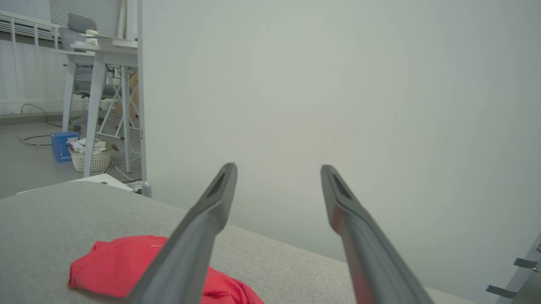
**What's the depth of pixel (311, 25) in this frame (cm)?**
About 50.6 cm.

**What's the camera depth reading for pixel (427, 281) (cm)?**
Close to 52.5 cm.

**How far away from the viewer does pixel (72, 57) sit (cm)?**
I'd say 141.1 cm.

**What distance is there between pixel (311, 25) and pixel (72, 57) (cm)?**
Somewhere around 178.5 cm.

